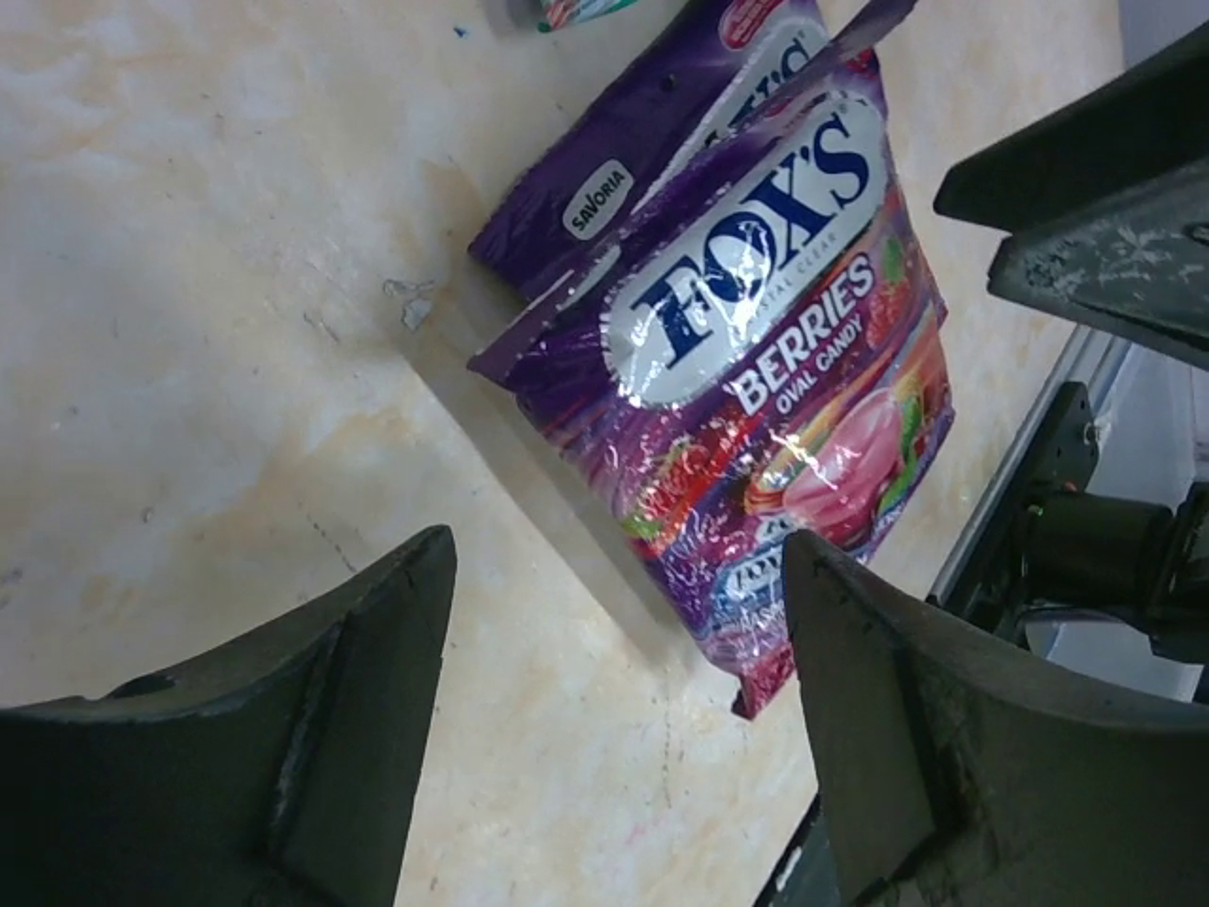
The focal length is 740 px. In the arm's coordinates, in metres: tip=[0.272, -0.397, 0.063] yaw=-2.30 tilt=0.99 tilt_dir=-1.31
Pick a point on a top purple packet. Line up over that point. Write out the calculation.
Top purple packet: pixel (724, 57)
Spot straight below the gripper: (495, 516)
Offset right in the image ≈ 0.060 m
Offset up in the image ≈ 0.121 m
Image right, in the arm's axes = (cos(yaw), sin(yaw)) = (cos(-2.30), sin(-2.30)) = (-0.666, -0.746)
Image up, in the arm's axes = (-sin(yaw), cos(yaw)) = (0.746, -0.666)
Move = offset right * image right + offset up * image up = 0.060 * (-0.666, -0.746) + 0.121 * (0.746, -0.666) = (0.050, -0.125) m
Goal = tip + move = (0.272, -0.397) + (0.050, -0.125) = (0.322, -0.522) m
Length of the move = sqrt(0.050^2 + (-0.125)^2) = 0.135 m
Lined up before the move (within 0.02 m)? 0.135 >= 0.02, so no
